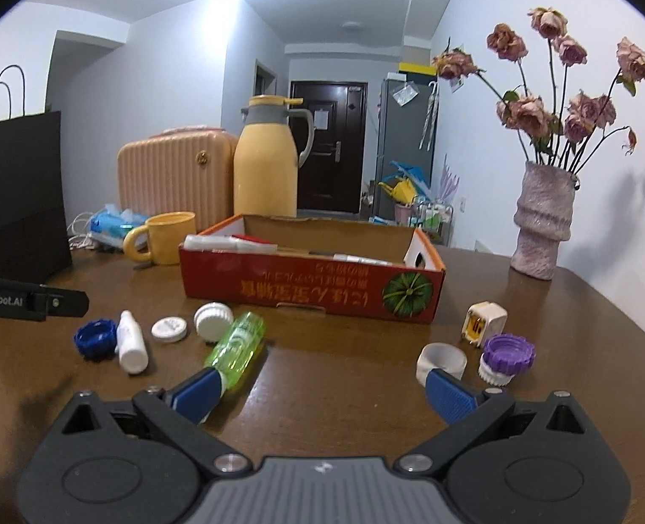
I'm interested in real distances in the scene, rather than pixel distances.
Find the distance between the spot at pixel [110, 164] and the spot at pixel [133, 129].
~1.7 feet

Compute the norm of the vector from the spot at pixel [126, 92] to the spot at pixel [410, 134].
~10.0 feet

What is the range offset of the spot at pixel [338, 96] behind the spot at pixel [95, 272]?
~12.9 feet

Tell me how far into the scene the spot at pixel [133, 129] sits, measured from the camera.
~8.9 feet

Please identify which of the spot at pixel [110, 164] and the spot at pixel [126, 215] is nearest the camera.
The spot at pixel [126, 215]

